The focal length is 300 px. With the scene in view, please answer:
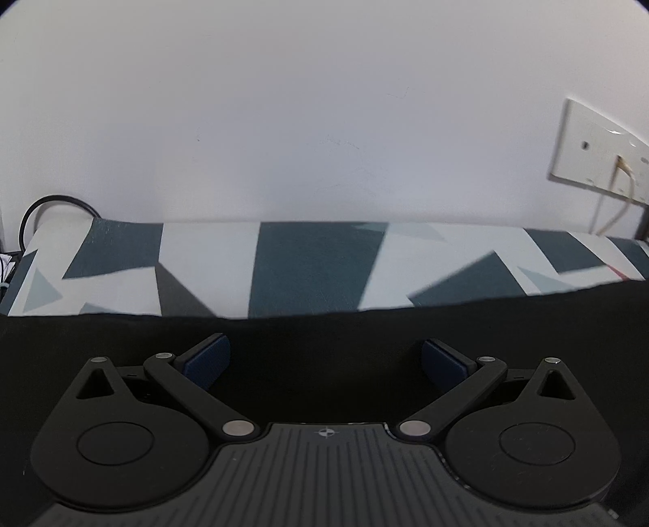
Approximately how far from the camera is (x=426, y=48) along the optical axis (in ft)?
0.591

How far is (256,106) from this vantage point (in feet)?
0.672

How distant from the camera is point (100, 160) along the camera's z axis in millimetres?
210

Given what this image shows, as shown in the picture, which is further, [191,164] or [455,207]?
[455,207]

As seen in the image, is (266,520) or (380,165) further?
(380,165)

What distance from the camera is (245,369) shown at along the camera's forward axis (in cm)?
13.2

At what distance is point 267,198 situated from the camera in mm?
255

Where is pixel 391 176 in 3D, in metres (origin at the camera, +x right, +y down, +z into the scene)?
(0.057, -0.078, 0.250)

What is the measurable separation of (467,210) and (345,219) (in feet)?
0.408

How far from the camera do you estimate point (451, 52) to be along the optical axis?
0.181 m

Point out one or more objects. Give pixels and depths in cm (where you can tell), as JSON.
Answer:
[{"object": "black cable", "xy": [56, 198]}, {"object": "tablecloth", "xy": [316, 264], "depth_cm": 21.4}, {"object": "black garment", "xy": [325, 337], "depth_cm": 14.8}]

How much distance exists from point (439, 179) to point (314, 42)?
161 mm

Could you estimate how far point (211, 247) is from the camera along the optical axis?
0.740ft

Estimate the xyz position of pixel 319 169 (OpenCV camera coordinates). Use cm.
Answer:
(-0.6, -8.1, 24.2)

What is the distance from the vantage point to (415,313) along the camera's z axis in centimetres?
17.3

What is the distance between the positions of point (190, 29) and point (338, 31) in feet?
0.368

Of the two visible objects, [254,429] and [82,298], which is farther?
[82,298]

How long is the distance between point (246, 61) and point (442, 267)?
21.7 centimetres
